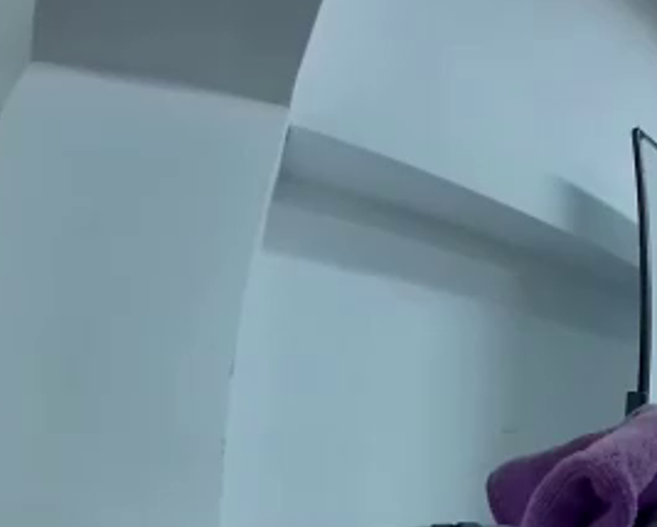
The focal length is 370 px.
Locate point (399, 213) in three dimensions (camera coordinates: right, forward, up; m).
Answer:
(0.139, 0.751, 0.104)

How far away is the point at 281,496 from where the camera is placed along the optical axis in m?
0.573

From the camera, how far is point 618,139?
2.748 feet

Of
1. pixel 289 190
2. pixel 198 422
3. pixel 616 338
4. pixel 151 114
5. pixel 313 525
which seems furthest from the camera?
pixel 616 338

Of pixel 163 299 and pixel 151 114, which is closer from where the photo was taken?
pixel 163 299

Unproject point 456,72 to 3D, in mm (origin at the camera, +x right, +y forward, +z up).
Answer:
(235, 711, 398)

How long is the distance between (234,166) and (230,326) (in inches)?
8.18

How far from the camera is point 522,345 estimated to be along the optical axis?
2.436 feet

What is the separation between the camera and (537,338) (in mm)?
757

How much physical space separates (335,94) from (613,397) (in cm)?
100.6

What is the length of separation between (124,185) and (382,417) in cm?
54.3

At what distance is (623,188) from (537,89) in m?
0.347

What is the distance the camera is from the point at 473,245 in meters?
0.774

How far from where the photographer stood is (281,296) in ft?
2.181

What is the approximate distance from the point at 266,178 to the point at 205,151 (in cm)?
8.8

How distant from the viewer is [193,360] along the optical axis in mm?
440

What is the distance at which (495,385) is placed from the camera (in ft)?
2.307

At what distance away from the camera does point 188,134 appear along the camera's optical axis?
1.678 feet

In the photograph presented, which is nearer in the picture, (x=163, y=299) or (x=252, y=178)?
(x=163, y=299)

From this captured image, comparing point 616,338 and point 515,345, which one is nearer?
point 515,345

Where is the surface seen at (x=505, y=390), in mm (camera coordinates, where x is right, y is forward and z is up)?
(377, 706, -271)

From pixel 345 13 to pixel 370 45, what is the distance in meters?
0.086

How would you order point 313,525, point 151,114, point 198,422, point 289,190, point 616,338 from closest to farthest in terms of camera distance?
point 198,422, point 151,114, point 313,525, point 289,190, point 616,338
